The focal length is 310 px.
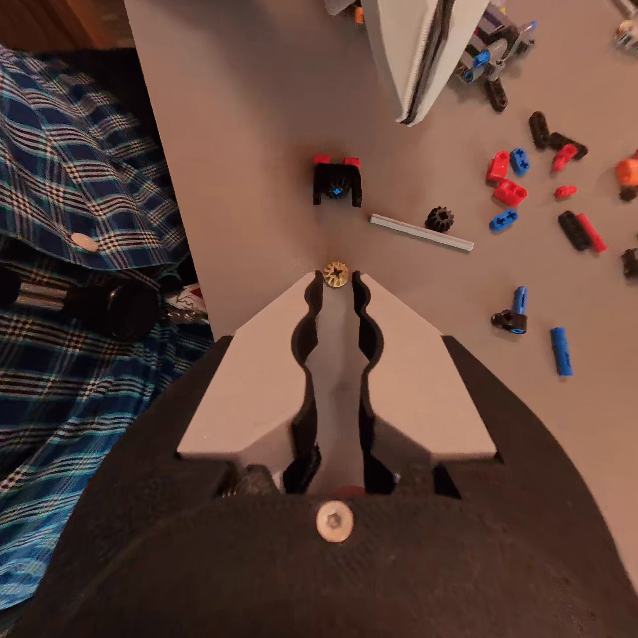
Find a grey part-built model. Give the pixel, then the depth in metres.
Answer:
(498, 45), 0.164 metres

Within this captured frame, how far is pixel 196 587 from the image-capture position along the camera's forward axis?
0.149 feet

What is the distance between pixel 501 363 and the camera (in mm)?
149

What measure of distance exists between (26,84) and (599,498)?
1.091ft

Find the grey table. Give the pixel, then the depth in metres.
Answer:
(248, 94), 0.176 metres

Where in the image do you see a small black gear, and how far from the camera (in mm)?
[439,219], 155 mm

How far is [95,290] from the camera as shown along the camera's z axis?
144 mm

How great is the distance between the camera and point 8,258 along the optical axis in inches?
4.82

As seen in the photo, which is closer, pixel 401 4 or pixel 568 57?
pixel 401 4

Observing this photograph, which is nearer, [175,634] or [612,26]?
[175,634]

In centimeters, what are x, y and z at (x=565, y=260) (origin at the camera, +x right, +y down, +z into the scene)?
(13.4, -3.2, 16.0)

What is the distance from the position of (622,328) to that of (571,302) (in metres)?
0.03

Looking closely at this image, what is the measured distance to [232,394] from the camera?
7.7cm

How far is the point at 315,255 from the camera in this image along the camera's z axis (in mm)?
158

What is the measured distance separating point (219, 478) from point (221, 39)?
233 millimetres

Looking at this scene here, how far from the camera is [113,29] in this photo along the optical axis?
1.11m

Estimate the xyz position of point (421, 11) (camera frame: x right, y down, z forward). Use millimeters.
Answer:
(27, -82, 78)

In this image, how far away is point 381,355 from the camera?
88mm

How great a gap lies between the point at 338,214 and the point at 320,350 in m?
0.07

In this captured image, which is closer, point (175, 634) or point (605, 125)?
point (175, 634)

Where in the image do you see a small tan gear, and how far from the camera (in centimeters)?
(335, 274), 15.6 centimeters
